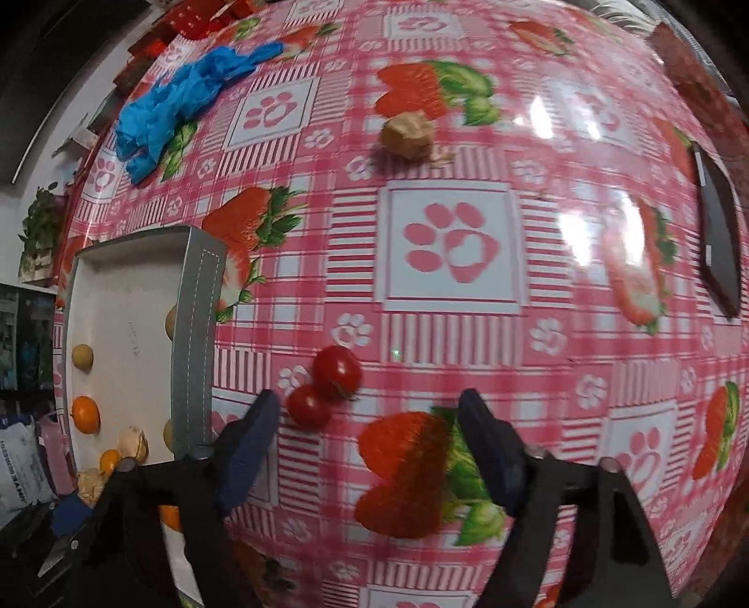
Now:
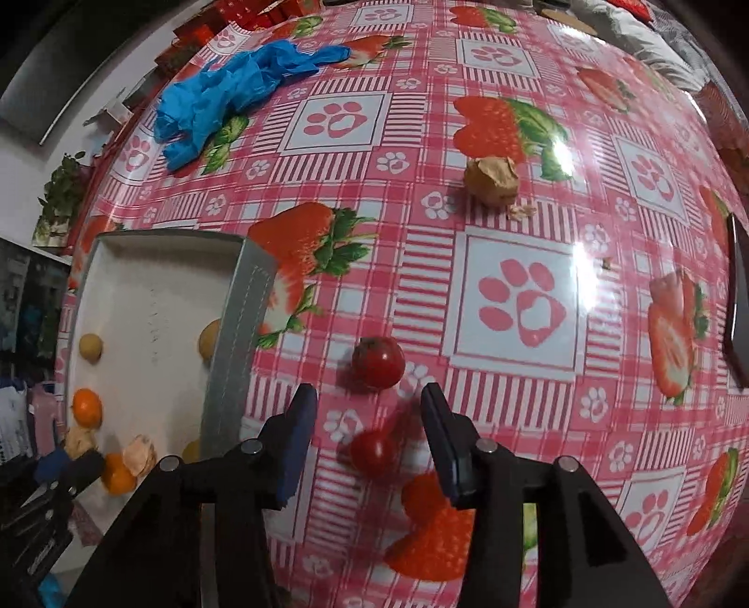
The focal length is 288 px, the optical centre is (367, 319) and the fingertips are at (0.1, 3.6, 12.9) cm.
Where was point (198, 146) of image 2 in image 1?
[154, 157]
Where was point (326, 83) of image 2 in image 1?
[261, 79]
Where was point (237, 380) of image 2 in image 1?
[199, 357]
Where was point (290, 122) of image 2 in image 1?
[232, 120]
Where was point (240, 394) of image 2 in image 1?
[206, 369]
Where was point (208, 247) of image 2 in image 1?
[169, 244]
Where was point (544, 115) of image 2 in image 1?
[469, 69]
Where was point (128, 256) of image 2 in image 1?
[105, 267]
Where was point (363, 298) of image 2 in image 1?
[299, 262]
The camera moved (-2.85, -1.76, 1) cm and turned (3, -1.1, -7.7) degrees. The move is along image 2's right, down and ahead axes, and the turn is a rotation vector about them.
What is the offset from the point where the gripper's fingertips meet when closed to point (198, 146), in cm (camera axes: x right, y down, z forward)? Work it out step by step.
Match in image 1: (154, 157)
Lens distortion: too large to triangulate
Estimated depth ≈ 19.0 cm
Right of the camera ≈ -15.2 cm
Down from the camera ≈ -15.6 cm
From the fingertips = (right, down, depth) - fingertips = (-15.2, -15.6, 19.0) - (0.1, 3.6, 12.9) = (-15.3, -19.2, 6.1) cm
Would the fingertips close on that exact spot? no
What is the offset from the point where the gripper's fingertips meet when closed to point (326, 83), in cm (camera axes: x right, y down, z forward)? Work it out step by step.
Match in image 1: (261, 79)
Lens distortion: too large to triangulate
Estimated depth ≈ 19.0 cm
Right of the camera ≈ -3.7 cm
Down from the camera ≈ -21.1 cm
From the fingertips = (right, down, depth) - fingertips = (-3.7, -21.1, 19.0) - (0.1, 3.6, 12.9) = (-3.8, -24.7, 6.1) cm
Would the fingertips close on that exact spot? no
